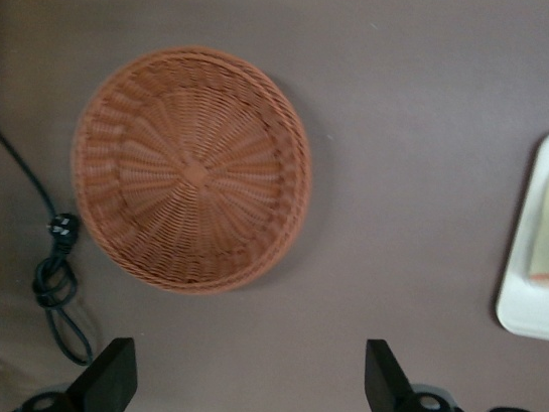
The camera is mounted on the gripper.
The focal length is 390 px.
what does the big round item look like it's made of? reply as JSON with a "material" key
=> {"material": "wicker"}
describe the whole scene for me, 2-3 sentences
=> A round reddish-brown woven basket sits on a plain grey surface, with a dark knotted cable to its left. Part of a white tray or plate with something pale on it is cut off at the right edge. Two black gripper fingers show at the bottom of the frame.
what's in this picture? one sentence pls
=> An overhead view of a round woven basket on a grey surface, with a dark cable on the left, part of a white tray or plate on the right and black gripper fingers at the bottom.
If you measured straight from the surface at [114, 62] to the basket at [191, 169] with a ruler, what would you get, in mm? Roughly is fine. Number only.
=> 171
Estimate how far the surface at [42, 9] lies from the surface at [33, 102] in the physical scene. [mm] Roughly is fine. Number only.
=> 117
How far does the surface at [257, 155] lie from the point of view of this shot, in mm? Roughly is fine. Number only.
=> 494
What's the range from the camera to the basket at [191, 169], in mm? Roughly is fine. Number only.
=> 508
